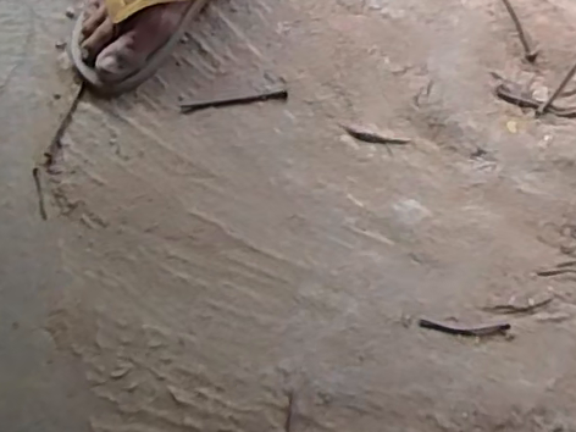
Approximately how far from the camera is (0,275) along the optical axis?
0.562 meters

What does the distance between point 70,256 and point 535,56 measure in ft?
1.504

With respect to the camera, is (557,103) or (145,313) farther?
(557,103)

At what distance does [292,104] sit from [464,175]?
168 mm

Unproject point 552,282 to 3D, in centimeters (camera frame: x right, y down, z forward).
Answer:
(21.7, 5.5, 57.1)

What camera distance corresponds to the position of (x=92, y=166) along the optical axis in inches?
23.40

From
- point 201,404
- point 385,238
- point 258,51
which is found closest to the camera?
point 201,404

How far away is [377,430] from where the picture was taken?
20.85 inches

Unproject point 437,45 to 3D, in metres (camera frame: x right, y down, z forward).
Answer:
(0.141, -0.161, 0.652)

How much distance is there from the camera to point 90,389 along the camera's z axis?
0.526 m

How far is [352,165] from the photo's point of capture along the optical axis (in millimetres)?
614

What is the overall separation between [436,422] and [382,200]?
18.9 cm

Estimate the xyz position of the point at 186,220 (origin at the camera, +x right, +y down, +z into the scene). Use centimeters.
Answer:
(-8.8, 0.4, 58.5)

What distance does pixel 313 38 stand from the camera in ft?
2.175

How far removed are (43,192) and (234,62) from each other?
0.700 ft

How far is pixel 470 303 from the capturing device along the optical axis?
22.28 inches

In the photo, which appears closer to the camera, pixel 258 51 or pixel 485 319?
pixel 485 319

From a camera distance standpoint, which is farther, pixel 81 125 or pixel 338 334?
pixel 81 125

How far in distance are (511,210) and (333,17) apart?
25.3 cm

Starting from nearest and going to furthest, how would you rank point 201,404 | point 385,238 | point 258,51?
point 201,404 → point 385,238 → point 258,51

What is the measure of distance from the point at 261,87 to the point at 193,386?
278 mm

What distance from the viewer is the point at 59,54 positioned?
647 mm

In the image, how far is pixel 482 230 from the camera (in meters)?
0.591
